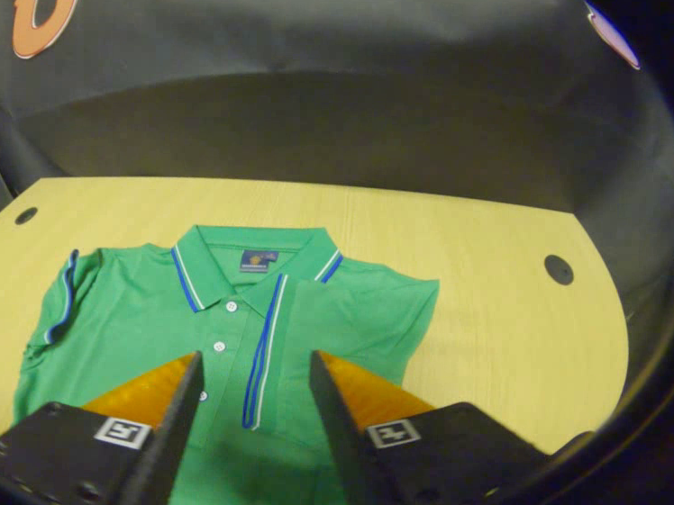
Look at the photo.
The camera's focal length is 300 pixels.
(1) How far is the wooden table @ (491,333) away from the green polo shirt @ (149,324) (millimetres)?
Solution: 314 mm.
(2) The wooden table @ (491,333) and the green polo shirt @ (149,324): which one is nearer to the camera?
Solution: The green polo shirt.
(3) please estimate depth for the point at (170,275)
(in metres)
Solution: 0.250 m.
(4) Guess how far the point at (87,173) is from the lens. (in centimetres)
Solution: 38.3 cm.
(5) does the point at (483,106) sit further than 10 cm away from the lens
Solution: Yes.
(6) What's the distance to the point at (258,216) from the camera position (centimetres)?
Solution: 33.6 cm.
